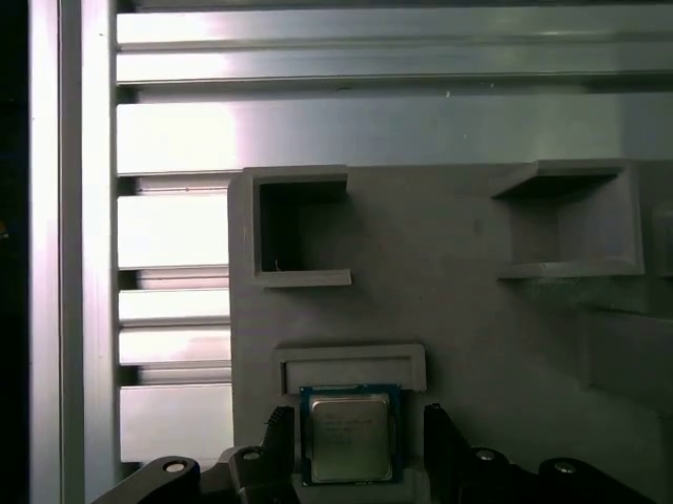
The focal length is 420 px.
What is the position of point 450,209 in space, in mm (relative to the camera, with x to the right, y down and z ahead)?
(47, -20, 171)

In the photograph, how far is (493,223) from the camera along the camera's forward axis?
0.17 meters

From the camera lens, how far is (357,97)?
18.1cm

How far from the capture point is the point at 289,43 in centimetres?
18.0

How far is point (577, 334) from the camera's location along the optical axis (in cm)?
16.9

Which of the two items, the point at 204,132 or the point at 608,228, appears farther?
the point at 204,132

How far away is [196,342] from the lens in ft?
0.57

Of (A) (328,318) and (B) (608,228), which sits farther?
(A) (328,318)

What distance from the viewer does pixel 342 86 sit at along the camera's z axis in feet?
0.59

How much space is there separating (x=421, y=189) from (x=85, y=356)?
0.16 meters

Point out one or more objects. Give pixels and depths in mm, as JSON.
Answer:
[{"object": "cpu", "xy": [349, 433], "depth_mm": 153}]

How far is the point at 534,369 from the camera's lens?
16.9 cm

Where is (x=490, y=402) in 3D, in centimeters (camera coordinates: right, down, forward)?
(6.3, 5.9, 16.8)

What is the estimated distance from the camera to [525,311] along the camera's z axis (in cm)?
17.0

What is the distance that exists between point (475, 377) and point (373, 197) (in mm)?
84

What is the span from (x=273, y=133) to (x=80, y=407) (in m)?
0.14

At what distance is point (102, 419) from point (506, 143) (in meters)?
0.21
